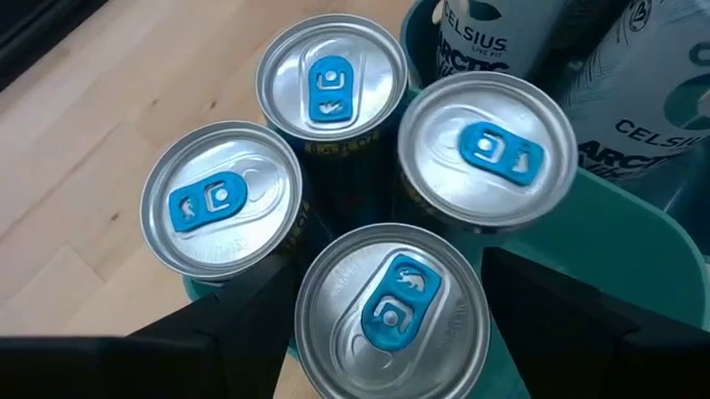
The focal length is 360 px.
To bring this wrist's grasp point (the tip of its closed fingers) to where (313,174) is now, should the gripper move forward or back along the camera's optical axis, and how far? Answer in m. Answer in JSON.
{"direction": "forward", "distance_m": 0.022}

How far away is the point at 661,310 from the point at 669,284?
0.013 m

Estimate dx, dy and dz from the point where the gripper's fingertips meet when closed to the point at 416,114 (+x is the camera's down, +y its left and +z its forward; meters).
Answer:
(-0.047, -0.009, 0.005)

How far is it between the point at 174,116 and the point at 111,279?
13.0 cm

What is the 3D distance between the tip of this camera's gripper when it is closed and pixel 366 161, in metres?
0.039

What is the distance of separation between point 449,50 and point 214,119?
188 mm

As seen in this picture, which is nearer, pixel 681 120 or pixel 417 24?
pixel 681 120

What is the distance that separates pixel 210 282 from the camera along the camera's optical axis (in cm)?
10.5

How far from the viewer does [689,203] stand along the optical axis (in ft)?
0.725

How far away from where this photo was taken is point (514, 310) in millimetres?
88

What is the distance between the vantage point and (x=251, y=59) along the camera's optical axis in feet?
0.973

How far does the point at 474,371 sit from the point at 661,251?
0.127m

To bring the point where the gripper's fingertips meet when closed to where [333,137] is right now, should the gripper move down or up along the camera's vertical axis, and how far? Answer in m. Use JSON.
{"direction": "up", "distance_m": 0.040}

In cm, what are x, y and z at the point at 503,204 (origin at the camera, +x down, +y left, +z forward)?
(0.0, -4.2, 10.5)

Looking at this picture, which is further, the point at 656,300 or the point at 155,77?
the point at 155,77

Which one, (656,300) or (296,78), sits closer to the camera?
(296,78)

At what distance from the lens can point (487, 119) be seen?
115mm

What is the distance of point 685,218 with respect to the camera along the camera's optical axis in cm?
21.6

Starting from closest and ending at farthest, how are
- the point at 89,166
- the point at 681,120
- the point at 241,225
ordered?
the point at 241,225
the point at 681,120
the point at 89,166

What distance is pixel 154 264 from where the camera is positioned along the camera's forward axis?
0.248 meters

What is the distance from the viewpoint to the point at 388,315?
92 millimetres

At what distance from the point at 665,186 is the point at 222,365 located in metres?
0.282

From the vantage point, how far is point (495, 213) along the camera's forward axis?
10.4cm

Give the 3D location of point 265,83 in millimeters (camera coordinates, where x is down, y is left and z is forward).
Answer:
(-40, 31, 121)

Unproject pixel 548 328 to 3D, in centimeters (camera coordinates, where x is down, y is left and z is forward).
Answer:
(2.6, -4.0, 7.5)

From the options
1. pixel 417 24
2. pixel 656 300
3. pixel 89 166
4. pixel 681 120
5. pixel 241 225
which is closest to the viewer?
pixel 241 225

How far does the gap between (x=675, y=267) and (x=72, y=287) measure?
350mm
